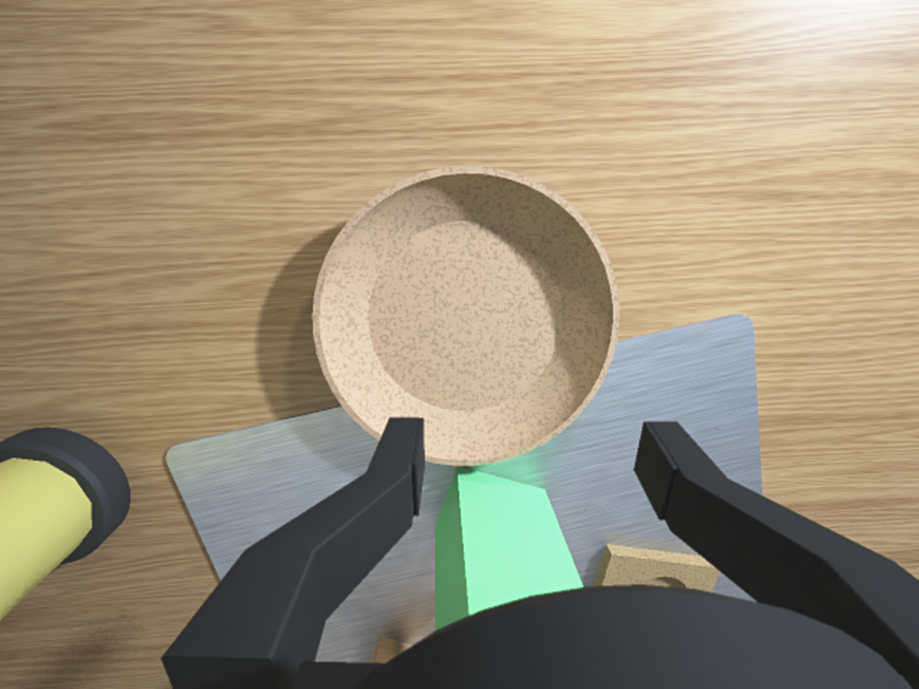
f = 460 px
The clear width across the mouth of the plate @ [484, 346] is 17.0 centimetres.
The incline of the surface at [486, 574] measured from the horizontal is 90°.
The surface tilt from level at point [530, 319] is 0°.
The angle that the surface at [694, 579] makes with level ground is 1°.
